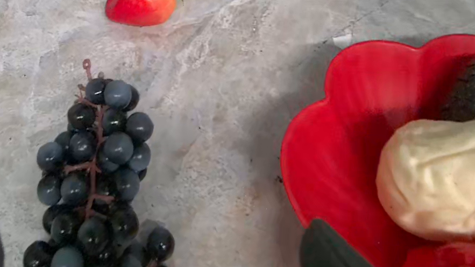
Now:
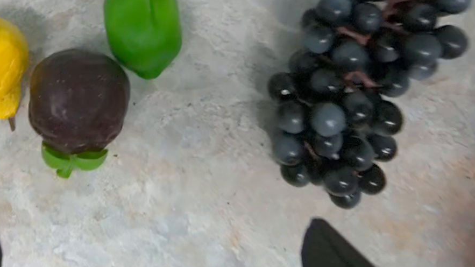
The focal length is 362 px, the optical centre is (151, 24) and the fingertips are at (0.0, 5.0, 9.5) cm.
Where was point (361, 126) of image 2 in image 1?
[115, 243]
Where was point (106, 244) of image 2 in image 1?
out of view
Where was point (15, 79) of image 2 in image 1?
out of view
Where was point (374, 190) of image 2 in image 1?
out of view
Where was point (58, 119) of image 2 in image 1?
out of view
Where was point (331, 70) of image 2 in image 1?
[64, 212]
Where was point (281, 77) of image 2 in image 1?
[32, 250]
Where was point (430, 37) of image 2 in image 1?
[117, 134]
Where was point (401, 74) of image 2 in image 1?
[126, 173]
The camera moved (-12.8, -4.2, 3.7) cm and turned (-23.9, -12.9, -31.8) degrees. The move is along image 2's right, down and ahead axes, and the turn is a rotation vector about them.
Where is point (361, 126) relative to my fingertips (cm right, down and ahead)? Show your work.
Same point in image 1: (115, 243)
Lens distortion: small
Without the rotation = (115, 243) rotated by (23.9, 12.9, 31.8) degrees = (137, 52)
Shift in x = 137 − 361 = -224 px
Pixels from centre = 137 − 151 = -14 px
Depth = (focal length × move right − pixels from centre × move ahead) / shift = (362 × (-12.8) − (-14) × 3.7) / (-224) = (-4633.6 − (-51.8)) / (-224) = -4581.8 / (-224) = 20.5 cm
Right of the camera ≈ 12.0 cm
Down from the camera ≈ 5.4 cm
Offset = (right, down, depth) − fingertips = (12.0, 5.4, 20.5) − (0.0, 5.0, 9.5) = (12.0, 0.4, 11.0) cm
If I closed now, would that point be between the fingertips? no
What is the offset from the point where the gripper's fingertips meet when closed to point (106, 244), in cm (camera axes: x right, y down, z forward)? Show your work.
Same point in image 1: out of view, so can't triangulate
Depth ≈ 22.9 cm
Right of the camera ≈ -2.9 cm
Down from the camera ≈ 13.0 cm
Offset = (right, down, depth) − fingertips = (-2.9, 13.0, 22.9) − (0.0, 5.0, 9.5) = (-2.9, 8.0, 13.4) cm
If I closed now, would that point be between the fingertips? no
